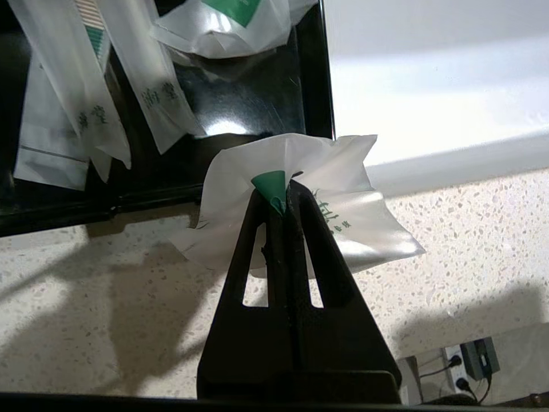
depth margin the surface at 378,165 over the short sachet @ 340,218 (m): 0.131
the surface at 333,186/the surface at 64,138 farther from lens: surface at 64,138
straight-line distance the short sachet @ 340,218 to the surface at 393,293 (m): 0.170
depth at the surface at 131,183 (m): 0.223
